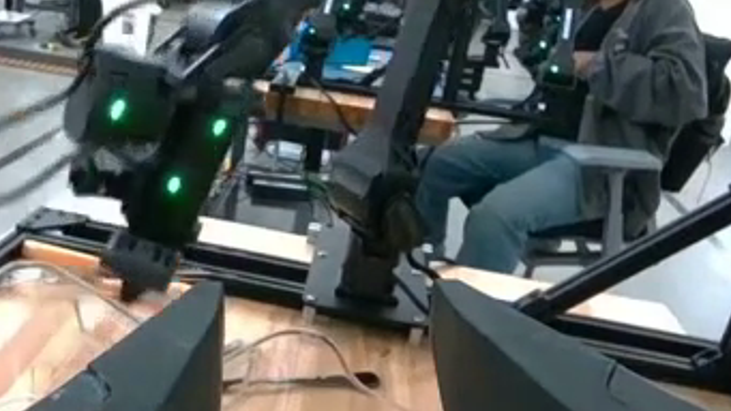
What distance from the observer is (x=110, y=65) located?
18.54 inches

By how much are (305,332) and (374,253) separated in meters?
0.105

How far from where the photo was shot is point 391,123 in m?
0.660

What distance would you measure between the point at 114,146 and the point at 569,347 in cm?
45.4

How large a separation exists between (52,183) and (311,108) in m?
1.962

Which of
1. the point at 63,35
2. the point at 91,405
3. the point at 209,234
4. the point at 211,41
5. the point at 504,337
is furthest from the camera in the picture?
the point at 63,35

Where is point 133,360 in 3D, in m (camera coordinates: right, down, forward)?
(-0.026, 0.017, 0.074)

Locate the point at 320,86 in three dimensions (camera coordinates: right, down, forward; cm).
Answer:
(-12.2, -30.9, 179.9)

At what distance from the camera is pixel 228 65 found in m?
0.501

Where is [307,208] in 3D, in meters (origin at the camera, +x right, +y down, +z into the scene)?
(-0.236, 0.012, 2.734)

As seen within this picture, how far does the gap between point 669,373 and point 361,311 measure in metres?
0.306

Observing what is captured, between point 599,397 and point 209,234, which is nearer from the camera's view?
point 599,397

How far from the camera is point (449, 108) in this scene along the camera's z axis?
1.781 m

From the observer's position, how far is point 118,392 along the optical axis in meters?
0.066

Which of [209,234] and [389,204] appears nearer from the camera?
[389,204]

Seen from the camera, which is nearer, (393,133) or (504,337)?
(504,337)

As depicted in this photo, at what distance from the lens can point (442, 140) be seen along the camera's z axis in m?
1.796

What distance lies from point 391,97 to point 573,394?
604 mm

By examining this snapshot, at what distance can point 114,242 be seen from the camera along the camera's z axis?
49.9cm

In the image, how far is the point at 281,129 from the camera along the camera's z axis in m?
2.069

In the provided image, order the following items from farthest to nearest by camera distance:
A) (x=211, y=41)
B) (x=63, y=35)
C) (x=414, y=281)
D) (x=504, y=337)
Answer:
(x=63, y=35) → (x=414, y=281) → (x=211, y=41) → (x=504, y=337)

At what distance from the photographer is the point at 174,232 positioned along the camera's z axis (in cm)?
52.3

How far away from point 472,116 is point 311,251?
3.660ft
